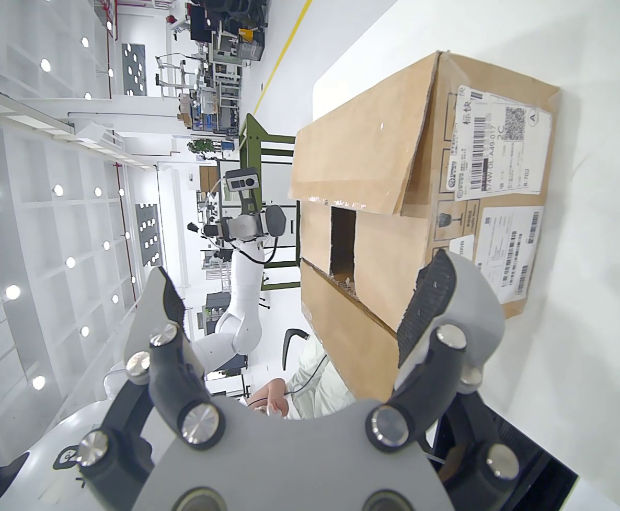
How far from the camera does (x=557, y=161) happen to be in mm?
227

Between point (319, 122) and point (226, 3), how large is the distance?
419.6 centimetres

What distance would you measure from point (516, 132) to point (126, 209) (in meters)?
7.77

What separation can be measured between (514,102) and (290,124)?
2742mm

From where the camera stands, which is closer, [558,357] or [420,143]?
[420,143]

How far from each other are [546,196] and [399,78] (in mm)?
191

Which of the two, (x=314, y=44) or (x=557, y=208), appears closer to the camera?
(x=557, y=208)

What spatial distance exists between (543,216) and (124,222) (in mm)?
7872

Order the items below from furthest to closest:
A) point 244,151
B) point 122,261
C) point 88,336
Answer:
point 122,261 > point 88,336 > point 244,151

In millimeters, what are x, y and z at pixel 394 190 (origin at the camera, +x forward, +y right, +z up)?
(197, 66, 52)

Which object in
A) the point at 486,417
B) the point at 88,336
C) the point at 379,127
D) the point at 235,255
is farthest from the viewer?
the point at 88,336

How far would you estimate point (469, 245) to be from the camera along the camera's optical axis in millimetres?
214

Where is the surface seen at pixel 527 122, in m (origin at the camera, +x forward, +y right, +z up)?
(0.201, 0.188, 0.115)

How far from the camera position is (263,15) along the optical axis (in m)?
3.20

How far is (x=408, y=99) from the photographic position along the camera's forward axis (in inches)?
7.39

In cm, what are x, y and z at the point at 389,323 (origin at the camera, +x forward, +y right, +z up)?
(26.2, 8.2, -7.2)

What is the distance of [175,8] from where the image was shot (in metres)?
3.81

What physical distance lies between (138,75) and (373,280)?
24.910 ft

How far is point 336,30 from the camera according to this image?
1673mm

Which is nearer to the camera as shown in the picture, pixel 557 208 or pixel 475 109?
pixel 475 109

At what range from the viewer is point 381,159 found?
0.707 feet

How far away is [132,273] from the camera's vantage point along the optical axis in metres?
6.33

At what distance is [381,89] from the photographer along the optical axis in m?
0.22
